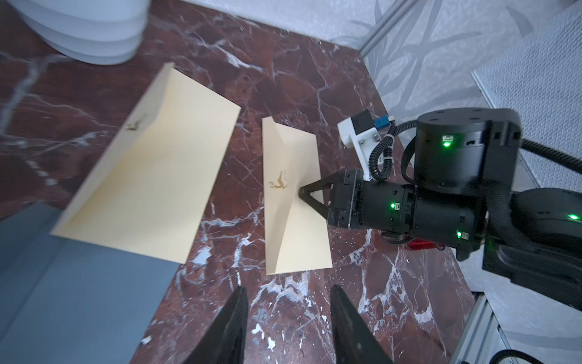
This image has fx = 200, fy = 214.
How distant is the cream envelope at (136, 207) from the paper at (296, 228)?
Somewhere around 19.6 cm.

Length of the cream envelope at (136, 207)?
21.8 cm end to end.

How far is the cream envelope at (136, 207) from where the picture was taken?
21.0 cm, roughly.

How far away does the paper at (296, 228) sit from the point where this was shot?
It's roughly 30.4 cm from the lens.

